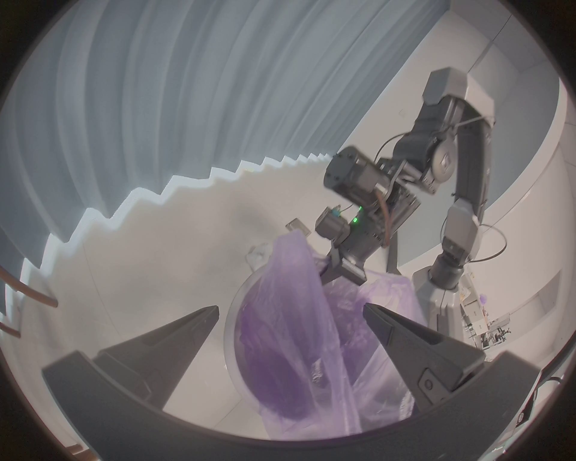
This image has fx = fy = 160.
The surface at (x=211, y=351) and the surface at (x=162, y=249) are 365 mm apart.
Of the surface at (x=302, y=194) and the surface at (x=219, y=222), the more remote from the camera is the surface at (x=302, y=194).
From the surface at (x=327, y=123) to the surface at (x=219, y=222) it is 1127 mm.
The estimated distance from the surface at (x=377, y=117) to the surface at (x=327, y=155) is 767 mm.
Of the surface at (x=162, y=249) and the surface at (x=211, y=351), the one in front from the camera's view is the surface at (x=211, y=351).
Looking through the camera, the surface at (x=327, y=155) is about 1743 mm away.
Between the surface at (x=327, y=123) and the surface at (x=377, y=117), the more distant from the lens is the surface at (x=377, y=117).
